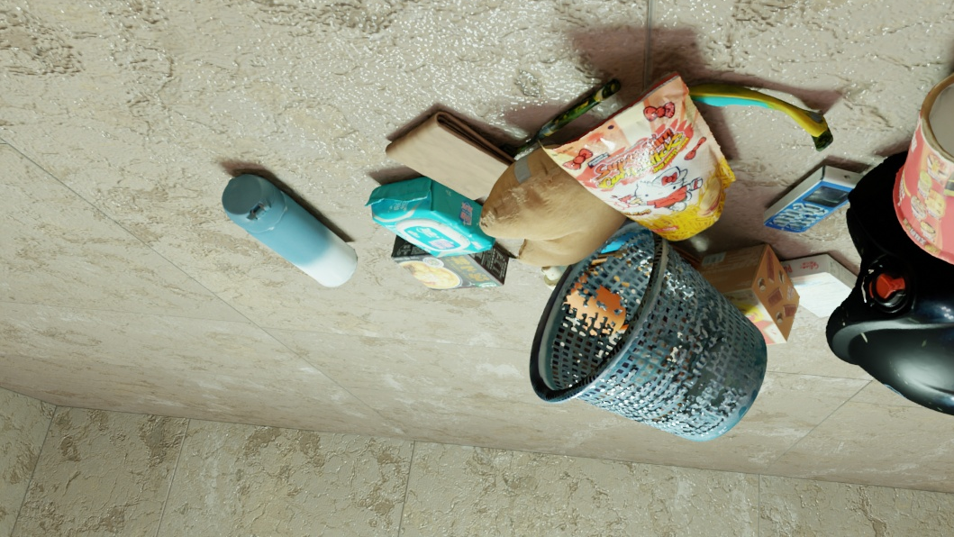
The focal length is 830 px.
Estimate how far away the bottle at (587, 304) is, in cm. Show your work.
Edges: (574, 282), (624, 332)
True size parallel to the image plane ≈ 9.1 cm
Size in pixels = √((624 − 574)² + (332 − 282)²) = 71 px
Depth = focal length × true size ÷ size in pixels = 830 × 9.1 ÷ 71 = 106.4 cm
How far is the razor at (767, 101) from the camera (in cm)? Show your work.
Edges: (691, 85), (832, 142)
True size parallel to the image plane ≈ 12.6 cm
Size in pixels = √((832 − 691)² + (142 − 85)²) = 152 px
Depth = focal length × true size ÷ size in pixels = 830 × 12.6 ÷ 152 = 68.8 cm
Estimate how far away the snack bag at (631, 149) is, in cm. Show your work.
Edges: (560, 167), (688, 88)
True size parallel to the image plane ≈ 13.3 cm
Size in pixels = √((688 − 560)² + (167 − 88)²) = 150 px
Depth = focal length × true size ÷ size in pixels = 830 × 13.3 ÷ 150 = 73.6 cm
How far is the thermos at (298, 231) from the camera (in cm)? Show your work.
Edges: (227, 184), (351, 276)
True size parallel to the image plane ≈ 19.0 cm
Size in pixels = √((351 − 227)² + (276 − 184)²) = 154 px
Depth = focal length × true size ÷ size in pixels = 830 × 19.0 ÷ 154 = 102.4 cm
